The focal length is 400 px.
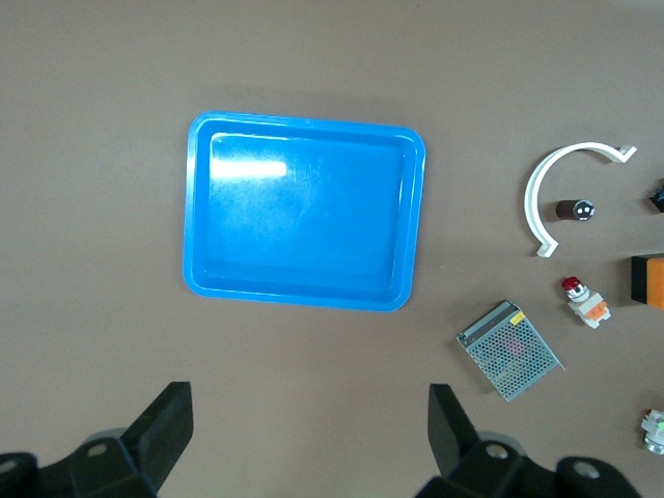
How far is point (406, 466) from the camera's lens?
0.66 meters

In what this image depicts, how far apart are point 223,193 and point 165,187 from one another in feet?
0.29

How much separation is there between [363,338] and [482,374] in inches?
7.89

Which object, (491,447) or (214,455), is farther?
(214,455)

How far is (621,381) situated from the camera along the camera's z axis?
25.33 inches

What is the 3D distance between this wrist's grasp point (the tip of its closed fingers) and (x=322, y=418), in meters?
0.52

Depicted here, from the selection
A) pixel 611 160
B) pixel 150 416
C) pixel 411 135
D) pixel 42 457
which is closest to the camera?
pixel 150 416

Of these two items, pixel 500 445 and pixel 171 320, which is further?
pixel 171 320

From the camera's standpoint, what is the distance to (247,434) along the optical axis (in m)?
0.65

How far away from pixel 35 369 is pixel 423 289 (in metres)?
0.62

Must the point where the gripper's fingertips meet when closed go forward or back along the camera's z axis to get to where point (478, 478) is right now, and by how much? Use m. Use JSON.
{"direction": "back", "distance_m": 0.072}

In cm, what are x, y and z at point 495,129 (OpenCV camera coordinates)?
(23.6, -18.4, 59.1)

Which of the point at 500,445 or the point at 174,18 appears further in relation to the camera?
the point at 174,18

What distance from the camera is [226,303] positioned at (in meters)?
0.62

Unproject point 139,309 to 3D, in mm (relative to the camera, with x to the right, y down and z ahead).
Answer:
(-304, 87, 621)

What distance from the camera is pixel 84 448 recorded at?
0.339ft

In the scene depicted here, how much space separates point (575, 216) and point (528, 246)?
78 mm

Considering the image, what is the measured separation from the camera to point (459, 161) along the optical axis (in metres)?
0.60

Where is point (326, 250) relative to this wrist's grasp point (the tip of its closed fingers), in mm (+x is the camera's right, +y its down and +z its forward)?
(-3, -67, 446)

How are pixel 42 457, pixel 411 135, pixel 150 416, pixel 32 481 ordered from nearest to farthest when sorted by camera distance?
pixel 32 481 → pixel 150 416 → pixel 411 135 → pixel 42 457

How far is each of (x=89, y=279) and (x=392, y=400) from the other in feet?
1.67

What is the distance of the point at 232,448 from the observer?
652 millimetres

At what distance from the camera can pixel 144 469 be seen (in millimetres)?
110

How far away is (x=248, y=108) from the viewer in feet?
1.92

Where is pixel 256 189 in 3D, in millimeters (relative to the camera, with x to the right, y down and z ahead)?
(-117, -95, 598)

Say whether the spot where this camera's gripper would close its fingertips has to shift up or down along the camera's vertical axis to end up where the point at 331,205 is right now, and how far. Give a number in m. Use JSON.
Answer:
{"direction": "up", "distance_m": 0.133}

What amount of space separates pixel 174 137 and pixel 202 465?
0.52 m
